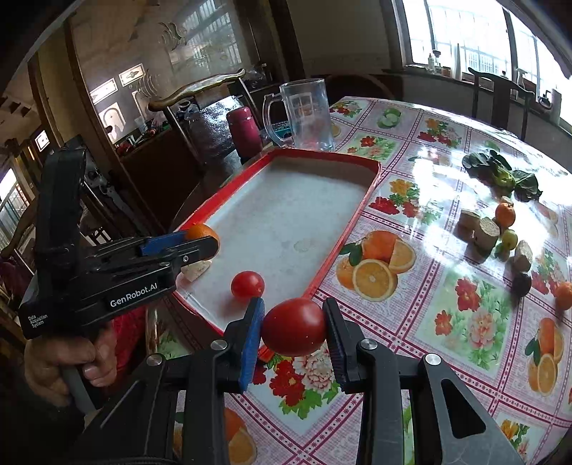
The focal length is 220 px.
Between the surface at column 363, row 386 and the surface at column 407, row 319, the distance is 133 mm.
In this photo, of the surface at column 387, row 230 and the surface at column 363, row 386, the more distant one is the surface at column 387, row 230.
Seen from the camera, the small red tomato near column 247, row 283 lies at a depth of 199 mm.
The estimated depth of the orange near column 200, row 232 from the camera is 195 mm.
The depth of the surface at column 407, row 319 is 170 mm.
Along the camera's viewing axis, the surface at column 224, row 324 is 203 mm out.
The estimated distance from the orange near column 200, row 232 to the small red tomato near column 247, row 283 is 66 mm.
